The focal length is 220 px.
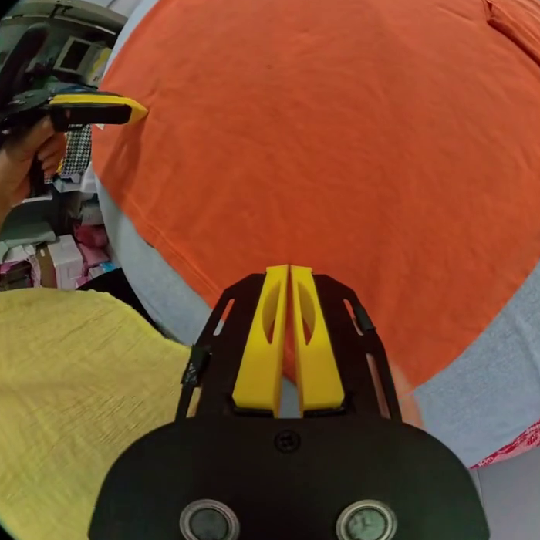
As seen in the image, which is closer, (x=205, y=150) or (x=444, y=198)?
(x=444, y=198)

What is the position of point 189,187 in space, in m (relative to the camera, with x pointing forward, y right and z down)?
(0.233, -0.095, -0.095)

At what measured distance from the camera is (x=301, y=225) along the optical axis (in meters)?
0.195

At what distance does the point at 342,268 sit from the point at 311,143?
0.117 meters

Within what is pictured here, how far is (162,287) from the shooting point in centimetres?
29.4

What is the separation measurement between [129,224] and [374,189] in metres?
0.334

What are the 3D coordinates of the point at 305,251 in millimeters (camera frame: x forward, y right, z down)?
(198, 33, -17)

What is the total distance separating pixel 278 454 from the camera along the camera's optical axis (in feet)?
0.136

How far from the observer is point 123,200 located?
287mm

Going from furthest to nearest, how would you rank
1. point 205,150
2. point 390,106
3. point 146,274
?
point 146,274 > point 205,150 > point 390,106

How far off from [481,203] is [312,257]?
0.166m

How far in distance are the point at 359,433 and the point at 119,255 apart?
409 mm

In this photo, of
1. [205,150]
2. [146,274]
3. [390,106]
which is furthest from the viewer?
[146,274]

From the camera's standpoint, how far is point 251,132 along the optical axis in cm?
19.2

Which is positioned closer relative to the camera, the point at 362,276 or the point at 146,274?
the point at 362,276

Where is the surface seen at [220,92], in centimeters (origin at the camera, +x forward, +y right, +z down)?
(19.3, -6.1, -19.7)

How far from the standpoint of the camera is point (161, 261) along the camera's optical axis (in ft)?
0.923

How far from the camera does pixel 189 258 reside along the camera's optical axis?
255 millimetres

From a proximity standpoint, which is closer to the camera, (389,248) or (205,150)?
(389,248)

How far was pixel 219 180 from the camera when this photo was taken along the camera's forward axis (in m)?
0.216

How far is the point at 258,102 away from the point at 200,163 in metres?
0.090

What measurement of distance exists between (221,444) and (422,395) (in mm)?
255

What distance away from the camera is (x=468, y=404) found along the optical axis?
0.160m
